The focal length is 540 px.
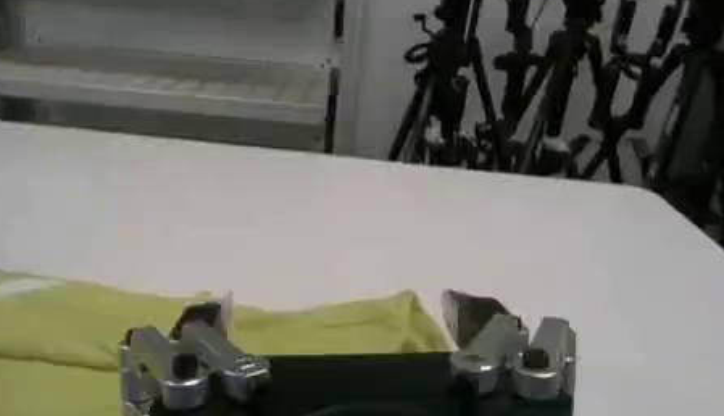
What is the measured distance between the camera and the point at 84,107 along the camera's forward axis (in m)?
1.446

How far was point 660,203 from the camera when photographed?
618mm

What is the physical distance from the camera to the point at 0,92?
3.651 ft

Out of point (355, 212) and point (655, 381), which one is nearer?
point (655, 381)

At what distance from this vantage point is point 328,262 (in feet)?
1.413

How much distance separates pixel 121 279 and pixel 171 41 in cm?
121.2

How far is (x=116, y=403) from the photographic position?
279 mm

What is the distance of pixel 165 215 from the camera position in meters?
0.474

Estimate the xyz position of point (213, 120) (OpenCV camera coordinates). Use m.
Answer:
(-0.411, -0.243, 1.451)

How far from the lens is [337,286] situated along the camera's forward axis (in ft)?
1.324

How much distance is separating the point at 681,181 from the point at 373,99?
80.2 centimetres

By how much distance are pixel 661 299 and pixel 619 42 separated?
1.020 m

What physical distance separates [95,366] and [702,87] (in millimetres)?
1323

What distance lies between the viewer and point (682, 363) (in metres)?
0.363

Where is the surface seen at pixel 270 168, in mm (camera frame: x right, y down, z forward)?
(-104, -45, 599)

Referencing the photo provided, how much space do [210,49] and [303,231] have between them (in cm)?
112.3

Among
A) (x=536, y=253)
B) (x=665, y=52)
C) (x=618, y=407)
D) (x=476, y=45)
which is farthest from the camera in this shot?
(x=665, y=52)

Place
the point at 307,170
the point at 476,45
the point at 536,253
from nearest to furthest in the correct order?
the point at 536,253
the point at 307,170
the point at 476,45

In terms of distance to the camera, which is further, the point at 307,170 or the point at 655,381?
the point at 307,170

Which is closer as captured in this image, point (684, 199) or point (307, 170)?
point (307, 170)

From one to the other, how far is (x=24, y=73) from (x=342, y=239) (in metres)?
1.074

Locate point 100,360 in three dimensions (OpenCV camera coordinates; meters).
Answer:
(-0.153, 0.089, 0.305)

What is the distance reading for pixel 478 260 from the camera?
459 millimetres
